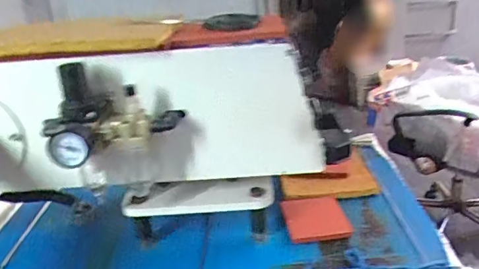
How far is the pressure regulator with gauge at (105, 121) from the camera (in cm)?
47.0
